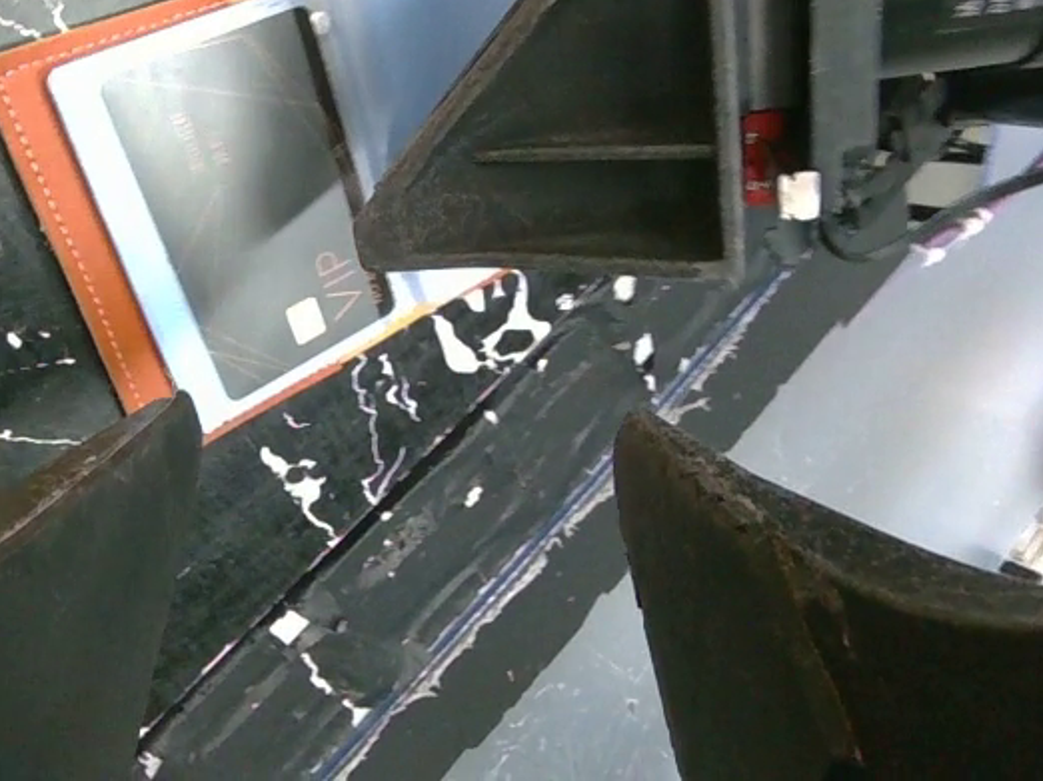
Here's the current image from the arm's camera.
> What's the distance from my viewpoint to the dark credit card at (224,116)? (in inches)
7.8
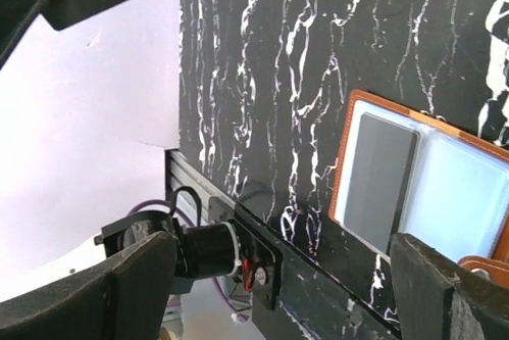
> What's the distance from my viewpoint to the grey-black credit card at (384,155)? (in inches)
11.4
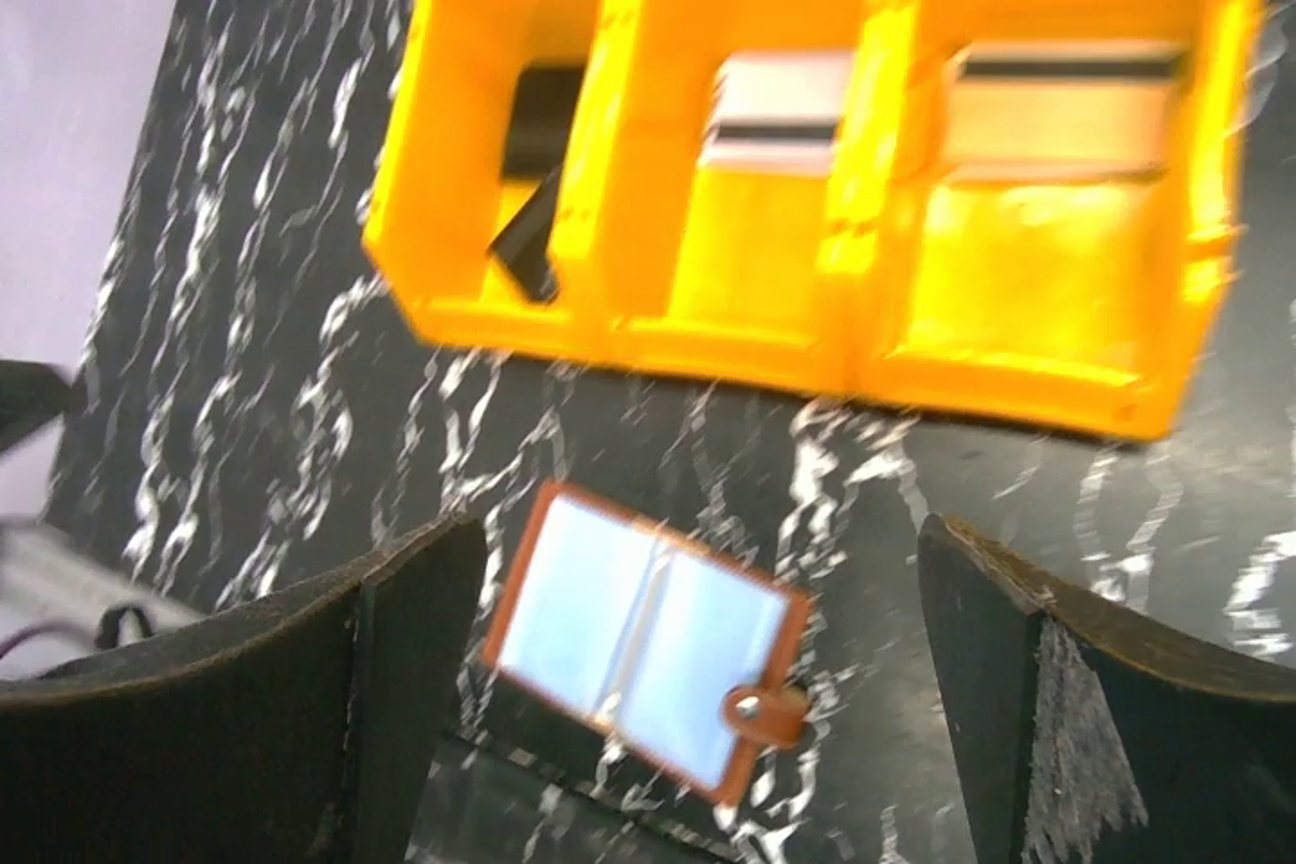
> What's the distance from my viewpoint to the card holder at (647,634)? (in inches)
14.8
